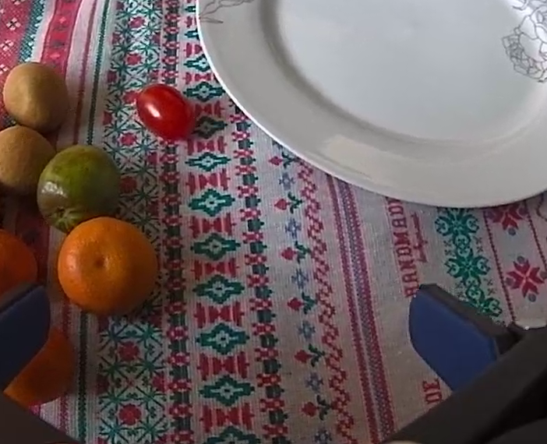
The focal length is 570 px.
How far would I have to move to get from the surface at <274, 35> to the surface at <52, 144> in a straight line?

0.109 meters.

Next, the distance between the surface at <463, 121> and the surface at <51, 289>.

0.181 meters.

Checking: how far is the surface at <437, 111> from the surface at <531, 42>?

0.080 meters.

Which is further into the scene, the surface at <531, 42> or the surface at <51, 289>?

The surface at <531, 42>.

